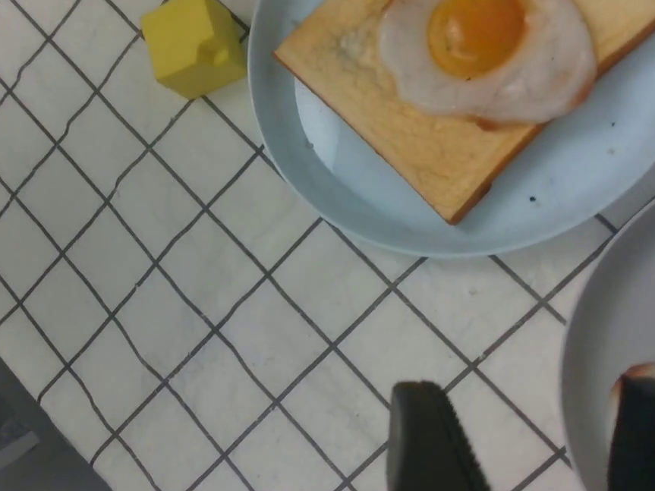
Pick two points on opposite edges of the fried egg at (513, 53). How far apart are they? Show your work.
Actual size ≈ 8.4 cm
Edges: (379, 53), (593, 53)
Apparent size = 593 - 379 = 214 px
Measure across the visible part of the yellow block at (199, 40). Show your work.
Actual size ≈ 4.5 cm
Edges: (152, 62), (233, 26)
Apparent size = √((233 - 152)² + (62 - 26)²) = 89 px
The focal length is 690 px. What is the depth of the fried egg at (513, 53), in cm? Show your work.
Depth = focal length · actual size / apparent size = 690 · 8.4 / 214 = 27.1 cm
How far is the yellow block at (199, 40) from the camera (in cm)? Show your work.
Depth = focal length · actual size / apparent size = 690 · 4.5 / 89 = 34.9 cm
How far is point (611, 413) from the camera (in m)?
0.271
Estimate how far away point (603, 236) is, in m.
0.283
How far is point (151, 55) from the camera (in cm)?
33.3
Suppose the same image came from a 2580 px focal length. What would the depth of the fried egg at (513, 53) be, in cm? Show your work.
Depth = focal length · actual size / apparent size = 2580 · 8.4 / 214 = 101.3 cm
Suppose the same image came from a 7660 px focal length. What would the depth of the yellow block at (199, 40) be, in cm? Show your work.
Depth = focal length · actual size / apparent size = 7660 · 4.5 / 89 = 387.3 cm
